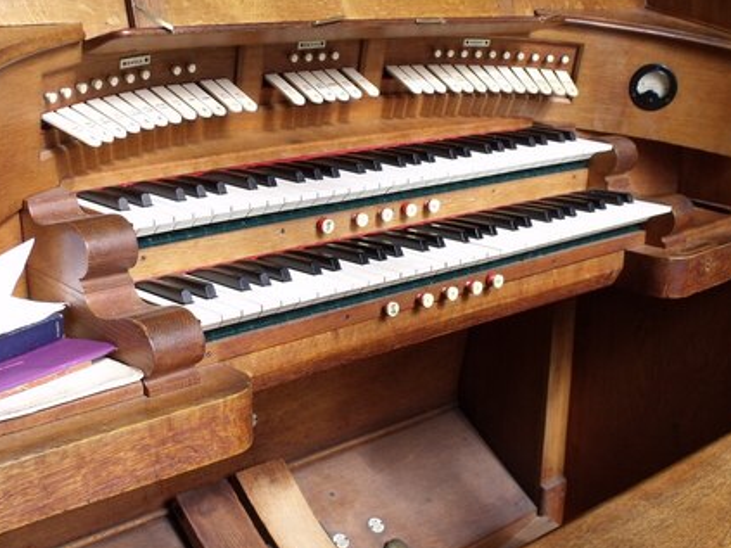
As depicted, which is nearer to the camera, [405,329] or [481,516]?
[405,329]

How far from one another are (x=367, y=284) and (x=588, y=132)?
995 mm

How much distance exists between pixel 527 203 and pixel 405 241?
0.42 metres

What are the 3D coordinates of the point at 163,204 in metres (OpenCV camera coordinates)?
(-0.32, -0.11, 1.71)

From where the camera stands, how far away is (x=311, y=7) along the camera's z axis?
1951mm

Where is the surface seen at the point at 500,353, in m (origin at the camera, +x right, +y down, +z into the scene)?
(0.35, 0.21, 2.83)

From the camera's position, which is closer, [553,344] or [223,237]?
[223,237]

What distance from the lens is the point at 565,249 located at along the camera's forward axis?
86.0 inches

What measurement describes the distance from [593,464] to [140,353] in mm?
1795

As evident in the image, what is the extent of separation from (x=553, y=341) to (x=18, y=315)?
167 centimetres

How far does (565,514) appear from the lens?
2.98 meters

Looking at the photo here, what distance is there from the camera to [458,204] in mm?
2160

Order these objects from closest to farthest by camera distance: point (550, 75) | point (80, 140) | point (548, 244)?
1. point (80, 140)
2. point (548, 244)
3. point (550, 75)

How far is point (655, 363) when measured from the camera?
2.80 m

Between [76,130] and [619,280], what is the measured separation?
1.24m

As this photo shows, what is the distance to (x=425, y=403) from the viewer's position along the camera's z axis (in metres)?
2.80

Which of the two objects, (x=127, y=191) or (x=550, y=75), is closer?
(x=127, y=191)

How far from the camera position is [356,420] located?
258cm

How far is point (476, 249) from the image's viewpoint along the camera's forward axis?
199 centimetres

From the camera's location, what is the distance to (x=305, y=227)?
190 cm

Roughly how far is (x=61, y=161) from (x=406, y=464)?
128 cm

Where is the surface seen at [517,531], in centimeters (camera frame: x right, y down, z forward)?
(39, 67, 278)

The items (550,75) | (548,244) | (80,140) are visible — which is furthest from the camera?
(550,75)
